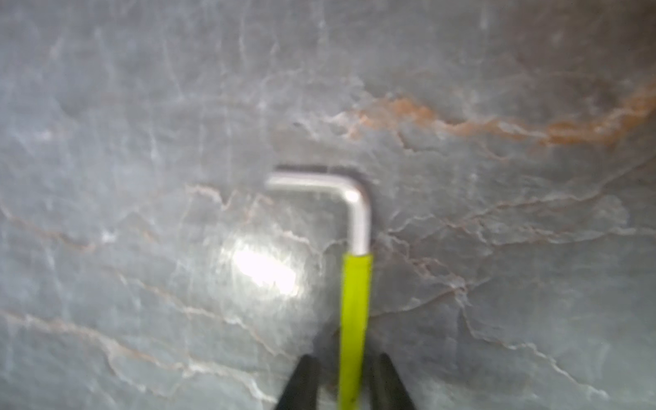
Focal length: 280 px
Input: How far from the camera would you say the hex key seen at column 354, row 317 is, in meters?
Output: 0.086
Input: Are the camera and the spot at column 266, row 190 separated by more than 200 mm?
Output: No.
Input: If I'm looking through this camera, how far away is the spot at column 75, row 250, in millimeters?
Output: 103
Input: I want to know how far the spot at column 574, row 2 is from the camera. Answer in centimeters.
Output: 7.1
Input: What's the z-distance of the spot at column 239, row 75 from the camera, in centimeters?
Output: 8.6
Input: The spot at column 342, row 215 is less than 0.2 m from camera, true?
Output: Yes.
